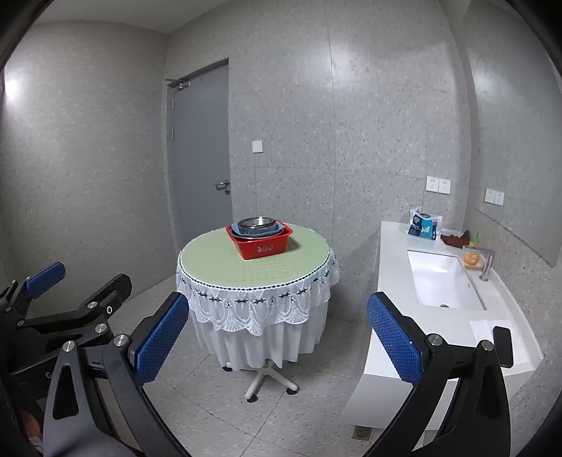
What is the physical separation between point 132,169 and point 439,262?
2.628 meters

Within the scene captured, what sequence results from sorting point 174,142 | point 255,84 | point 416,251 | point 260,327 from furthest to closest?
1. point 174,142
2. point 255,84
3. point 416,251
4. point 260,327

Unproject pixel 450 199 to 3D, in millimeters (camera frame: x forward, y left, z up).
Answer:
(995, -1039, 207)

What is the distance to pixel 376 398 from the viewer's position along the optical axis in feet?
1.224

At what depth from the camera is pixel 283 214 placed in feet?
5.235

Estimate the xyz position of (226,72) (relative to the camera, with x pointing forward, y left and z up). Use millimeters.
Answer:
(1469, 454, 1410)

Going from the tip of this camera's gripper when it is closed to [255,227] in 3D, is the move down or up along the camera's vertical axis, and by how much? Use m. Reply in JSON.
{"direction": "up", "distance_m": 0.057}

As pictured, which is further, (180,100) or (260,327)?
(180,100)

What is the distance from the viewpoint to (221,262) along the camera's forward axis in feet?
2.388

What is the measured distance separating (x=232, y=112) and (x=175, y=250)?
1.853m

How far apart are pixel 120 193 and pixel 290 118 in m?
1.777

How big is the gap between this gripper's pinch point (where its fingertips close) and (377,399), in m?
0.504

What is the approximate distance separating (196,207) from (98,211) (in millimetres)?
1082

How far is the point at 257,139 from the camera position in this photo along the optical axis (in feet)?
4.964

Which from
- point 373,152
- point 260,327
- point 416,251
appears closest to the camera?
point 260,327

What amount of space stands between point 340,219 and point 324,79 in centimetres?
94.7

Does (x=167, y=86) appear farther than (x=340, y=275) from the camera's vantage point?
Yes

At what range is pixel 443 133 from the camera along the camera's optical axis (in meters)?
0.888

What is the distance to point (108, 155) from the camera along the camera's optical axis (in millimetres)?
1512

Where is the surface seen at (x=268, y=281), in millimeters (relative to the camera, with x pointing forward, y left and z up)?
(602, 27, -132)

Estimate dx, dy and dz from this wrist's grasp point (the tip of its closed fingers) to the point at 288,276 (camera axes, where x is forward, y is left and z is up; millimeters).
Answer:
(485, -29, -84)

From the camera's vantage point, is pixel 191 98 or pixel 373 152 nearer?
pixel 373 152

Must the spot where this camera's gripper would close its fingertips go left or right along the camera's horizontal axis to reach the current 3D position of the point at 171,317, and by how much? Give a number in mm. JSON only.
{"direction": "left", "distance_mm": 64}

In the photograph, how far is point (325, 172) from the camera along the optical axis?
4.395 feet

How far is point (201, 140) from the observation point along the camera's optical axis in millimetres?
1861

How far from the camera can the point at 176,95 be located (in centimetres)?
183.3

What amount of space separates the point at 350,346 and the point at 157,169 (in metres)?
2.553
